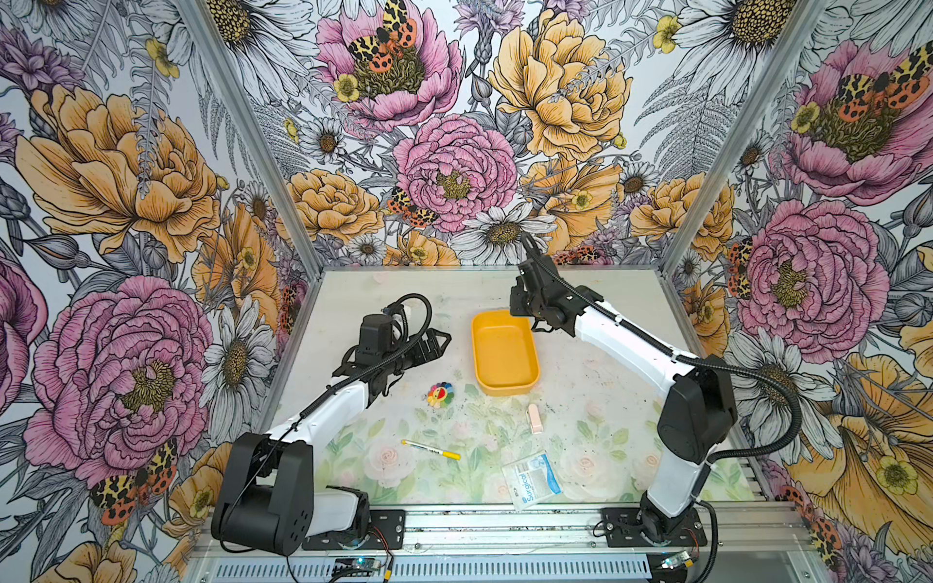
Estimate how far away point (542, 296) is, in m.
0.688
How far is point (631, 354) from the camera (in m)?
0.542
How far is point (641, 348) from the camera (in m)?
0.530
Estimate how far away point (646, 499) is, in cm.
66.9
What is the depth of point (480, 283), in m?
1.214
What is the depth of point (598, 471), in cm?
83.4
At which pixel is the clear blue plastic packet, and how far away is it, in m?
(530, 479), 0.812 m
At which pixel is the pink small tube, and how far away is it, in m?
(534, 418), 0.881 m
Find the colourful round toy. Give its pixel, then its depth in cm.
(440, 395), 92.9 cm
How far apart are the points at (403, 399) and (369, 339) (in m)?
0.318
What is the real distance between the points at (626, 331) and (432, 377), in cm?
56.7
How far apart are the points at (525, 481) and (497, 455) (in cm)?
8.1
